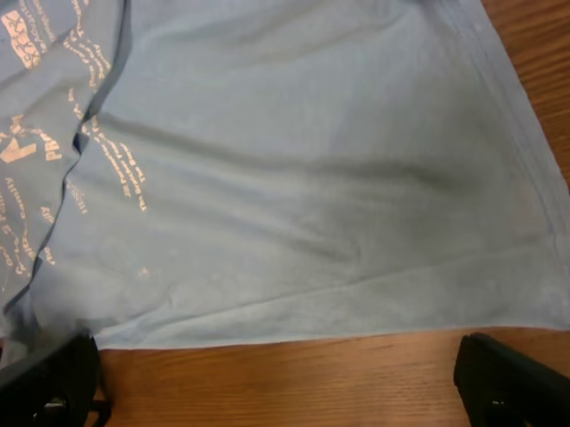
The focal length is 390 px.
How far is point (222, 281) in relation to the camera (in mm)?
301

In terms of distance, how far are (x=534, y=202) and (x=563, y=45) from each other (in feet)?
0.27

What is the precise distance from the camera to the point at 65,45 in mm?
267

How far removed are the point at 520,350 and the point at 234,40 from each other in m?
0.27

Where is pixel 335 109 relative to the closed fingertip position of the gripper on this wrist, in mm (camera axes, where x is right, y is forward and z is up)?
(33, 137, 97)

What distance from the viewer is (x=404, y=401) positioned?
0.29 meters

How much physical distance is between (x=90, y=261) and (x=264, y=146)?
0.19 m

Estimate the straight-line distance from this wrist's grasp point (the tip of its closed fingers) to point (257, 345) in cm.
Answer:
23.3

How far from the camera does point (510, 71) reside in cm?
20.1

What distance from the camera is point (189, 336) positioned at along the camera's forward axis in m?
0.33

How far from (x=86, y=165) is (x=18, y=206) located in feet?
0.30

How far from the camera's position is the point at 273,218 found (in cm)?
27.0

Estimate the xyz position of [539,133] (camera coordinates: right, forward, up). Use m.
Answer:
(0.136, 0.207, 0.043)

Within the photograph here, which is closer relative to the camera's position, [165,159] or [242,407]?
[165,159]

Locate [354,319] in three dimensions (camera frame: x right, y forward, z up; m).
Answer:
(0.050, 0.280, -0.077)

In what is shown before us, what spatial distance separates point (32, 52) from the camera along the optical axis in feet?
0.91

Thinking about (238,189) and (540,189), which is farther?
(238,189)

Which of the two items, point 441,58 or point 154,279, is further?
point 154,279

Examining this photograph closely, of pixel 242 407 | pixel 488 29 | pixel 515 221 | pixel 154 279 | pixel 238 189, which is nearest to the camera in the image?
pixel 488 29

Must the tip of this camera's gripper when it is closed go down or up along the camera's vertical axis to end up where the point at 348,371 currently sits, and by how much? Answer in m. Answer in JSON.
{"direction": "down", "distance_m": 0.088}

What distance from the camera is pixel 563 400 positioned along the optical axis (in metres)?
0.06

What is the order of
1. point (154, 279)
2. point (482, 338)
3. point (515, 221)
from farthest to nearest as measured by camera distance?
1. point (154, 279)
2. point (515, 221)
3. point (482, 338)

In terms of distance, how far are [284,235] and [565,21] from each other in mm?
194

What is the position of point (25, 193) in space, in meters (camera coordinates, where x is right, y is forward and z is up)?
(-0.223, 0.324, 0.017)

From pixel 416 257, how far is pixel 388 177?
57 mm

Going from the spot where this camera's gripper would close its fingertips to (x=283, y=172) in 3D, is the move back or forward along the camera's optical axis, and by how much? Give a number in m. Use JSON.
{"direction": "forward", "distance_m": 0.161}

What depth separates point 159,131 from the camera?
27.0 cm
